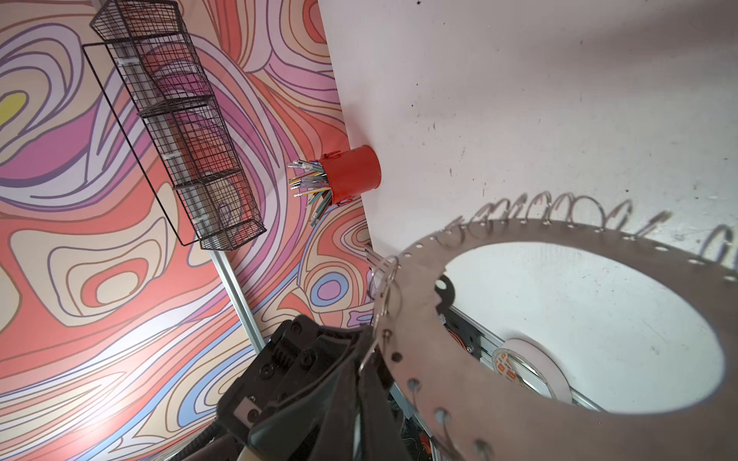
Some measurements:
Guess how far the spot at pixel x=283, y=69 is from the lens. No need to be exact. The depth is 587 millimeters.
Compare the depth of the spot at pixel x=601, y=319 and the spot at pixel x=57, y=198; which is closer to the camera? Going with the spot at pixel x=601, y=319.
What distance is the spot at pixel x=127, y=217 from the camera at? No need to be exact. Its depth is about 515 millimeters.
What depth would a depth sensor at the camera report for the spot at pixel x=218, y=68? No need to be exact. Depth: 537 millimeters.
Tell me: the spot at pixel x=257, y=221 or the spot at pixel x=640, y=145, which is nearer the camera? That would be the spot at pixel x=640, y=145.
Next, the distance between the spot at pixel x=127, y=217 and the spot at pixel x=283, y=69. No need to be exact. 436 millimeters
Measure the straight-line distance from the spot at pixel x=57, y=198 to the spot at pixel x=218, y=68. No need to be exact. My estimate is 371 millimeters.
